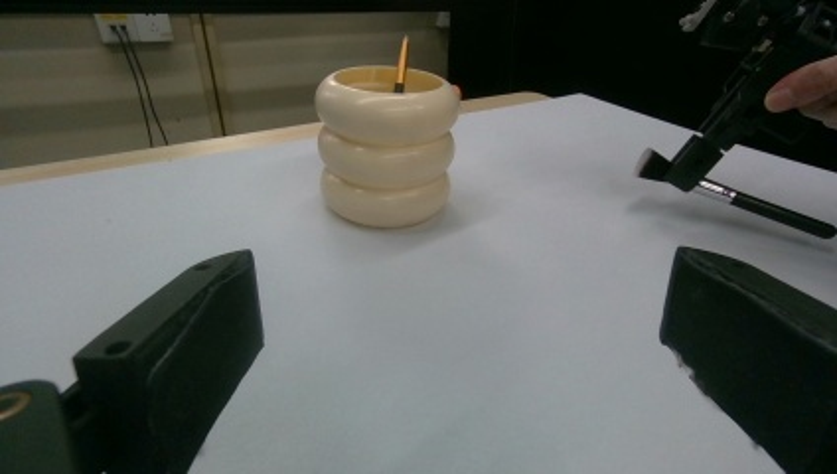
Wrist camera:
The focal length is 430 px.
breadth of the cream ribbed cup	9.6 centimeters.
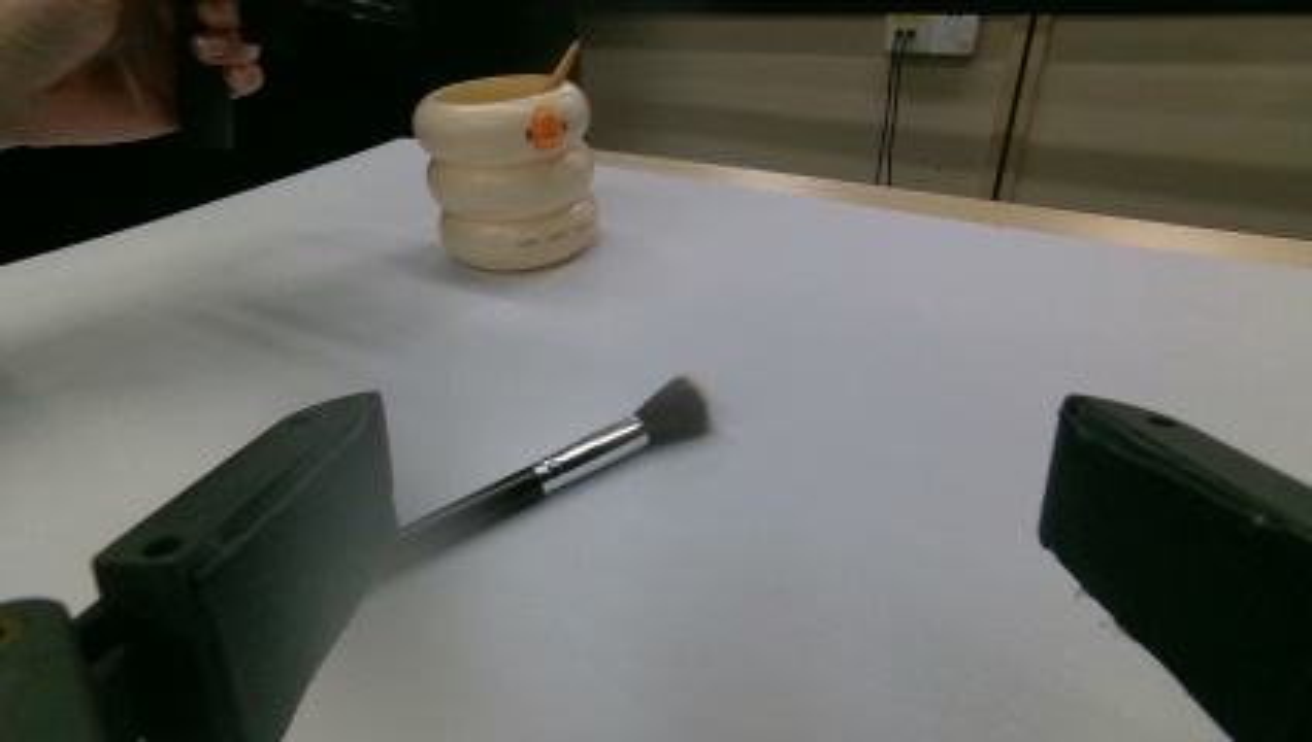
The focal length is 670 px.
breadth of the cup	9.6 centimeters.
